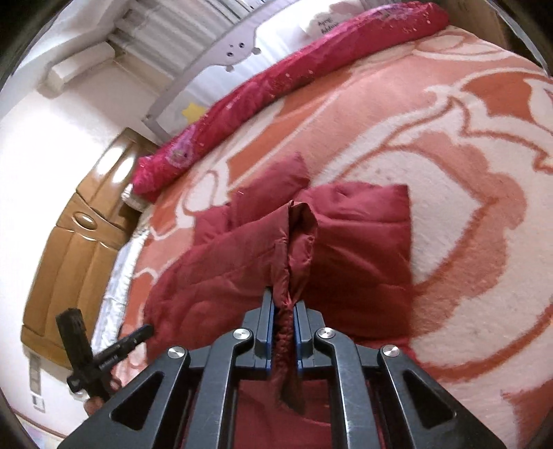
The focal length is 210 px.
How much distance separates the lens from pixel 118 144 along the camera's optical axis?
1.189m

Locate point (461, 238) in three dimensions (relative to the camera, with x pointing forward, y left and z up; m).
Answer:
(0.152, -0.177, -0.002)

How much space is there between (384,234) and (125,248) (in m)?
1.155

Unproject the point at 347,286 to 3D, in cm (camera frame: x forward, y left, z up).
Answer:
(15.0, -5.0, -3.7)

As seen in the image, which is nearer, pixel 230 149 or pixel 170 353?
pixel 170 353

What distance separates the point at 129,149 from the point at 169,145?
2.235 feet

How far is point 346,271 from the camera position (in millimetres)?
149

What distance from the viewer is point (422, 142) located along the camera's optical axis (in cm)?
22.6

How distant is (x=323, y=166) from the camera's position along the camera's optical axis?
1.077 feet

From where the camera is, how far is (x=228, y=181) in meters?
0.541

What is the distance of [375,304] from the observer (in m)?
0.141

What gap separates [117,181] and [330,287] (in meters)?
1.586

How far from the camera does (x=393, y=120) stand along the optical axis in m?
0.277

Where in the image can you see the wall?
[40,145]

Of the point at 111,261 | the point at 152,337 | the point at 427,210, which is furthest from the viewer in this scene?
the point at 111,261

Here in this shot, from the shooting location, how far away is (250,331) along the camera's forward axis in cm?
7.9

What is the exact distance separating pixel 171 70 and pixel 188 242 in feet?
6.746
